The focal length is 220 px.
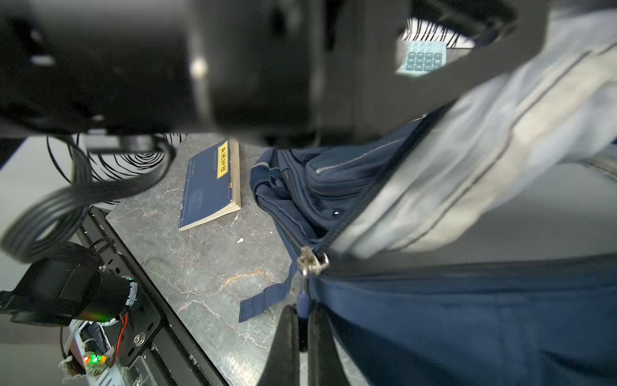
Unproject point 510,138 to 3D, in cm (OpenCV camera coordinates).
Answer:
(7.1, -1.7, 7.3)

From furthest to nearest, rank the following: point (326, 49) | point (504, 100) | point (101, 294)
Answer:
point (101, 294) > point (504, 100) > point (326, 49)

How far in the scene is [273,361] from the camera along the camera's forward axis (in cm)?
6.2

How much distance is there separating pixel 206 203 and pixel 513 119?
17.32 inches

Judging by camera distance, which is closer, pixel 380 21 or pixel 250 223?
pixel 380 21

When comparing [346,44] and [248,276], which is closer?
[346,44]

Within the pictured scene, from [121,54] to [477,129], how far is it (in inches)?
3.96

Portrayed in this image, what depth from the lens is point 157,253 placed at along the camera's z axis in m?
0.411

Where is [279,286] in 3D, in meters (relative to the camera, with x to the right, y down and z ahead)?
(-0.032, 0.127, 0.308)

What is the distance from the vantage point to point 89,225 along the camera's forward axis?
0.515m

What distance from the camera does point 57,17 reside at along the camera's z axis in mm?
39

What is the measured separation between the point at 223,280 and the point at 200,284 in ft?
0.134

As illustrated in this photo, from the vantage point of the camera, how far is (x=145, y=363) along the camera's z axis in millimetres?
305

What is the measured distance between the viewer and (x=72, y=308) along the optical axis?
0.280 meters

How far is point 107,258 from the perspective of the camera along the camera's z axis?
1.395ft

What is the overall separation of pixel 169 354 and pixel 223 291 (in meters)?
0.102

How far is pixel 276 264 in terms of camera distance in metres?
0.329

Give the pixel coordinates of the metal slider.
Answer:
[312,262]
